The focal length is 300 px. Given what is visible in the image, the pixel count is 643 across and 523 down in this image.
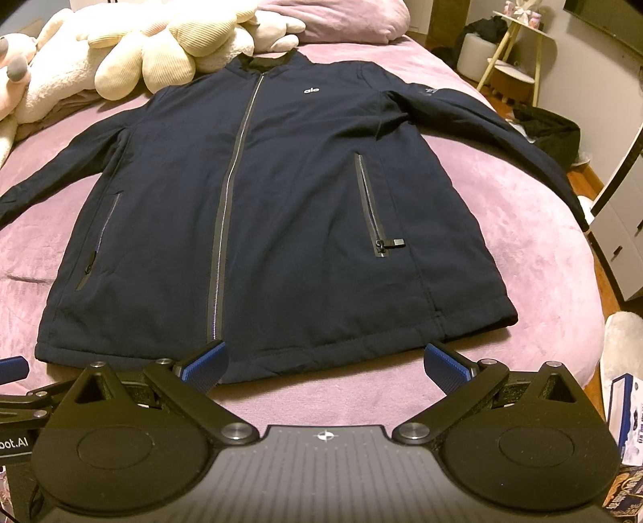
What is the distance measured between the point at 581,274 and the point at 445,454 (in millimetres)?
413

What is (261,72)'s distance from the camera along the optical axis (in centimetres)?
56.7

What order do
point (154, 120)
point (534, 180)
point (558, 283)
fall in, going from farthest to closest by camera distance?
1. point (154, 120)
2. point (534, 180)
3. point (558, 283)

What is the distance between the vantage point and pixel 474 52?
160.2 cm

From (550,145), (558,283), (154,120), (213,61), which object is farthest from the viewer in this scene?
(550,145)

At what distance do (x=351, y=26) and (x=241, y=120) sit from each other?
2.091ft

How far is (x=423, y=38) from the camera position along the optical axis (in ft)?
8.274

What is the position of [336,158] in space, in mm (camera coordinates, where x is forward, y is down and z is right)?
(358, -146, 13)

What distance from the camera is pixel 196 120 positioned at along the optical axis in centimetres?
44.2

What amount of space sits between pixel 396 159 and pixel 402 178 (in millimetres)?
39

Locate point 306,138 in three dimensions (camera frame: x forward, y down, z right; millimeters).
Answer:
(390, -190, -28)

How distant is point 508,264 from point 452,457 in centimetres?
32.1

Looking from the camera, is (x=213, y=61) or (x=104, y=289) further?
(x=213, y=61)

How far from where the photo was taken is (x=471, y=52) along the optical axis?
5.343 ft

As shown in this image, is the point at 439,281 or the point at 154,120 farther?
the point at 154,120

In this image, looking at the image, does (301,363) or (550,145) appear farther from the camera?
(550,145)

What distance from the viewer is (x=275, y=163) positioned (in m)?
0.362

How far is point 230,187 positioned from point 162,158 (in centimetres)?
15.3

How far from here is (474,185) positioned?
14.13 inches

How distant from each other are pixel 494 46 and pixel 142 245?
2574 mm

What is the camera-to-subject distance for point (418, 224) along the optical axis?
1.005 feet

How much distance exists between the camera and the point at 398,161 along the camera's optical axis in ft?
1.199

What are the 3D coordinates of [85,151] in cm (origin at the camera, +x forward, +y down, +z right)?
(40.7, -24.1, -47.6)
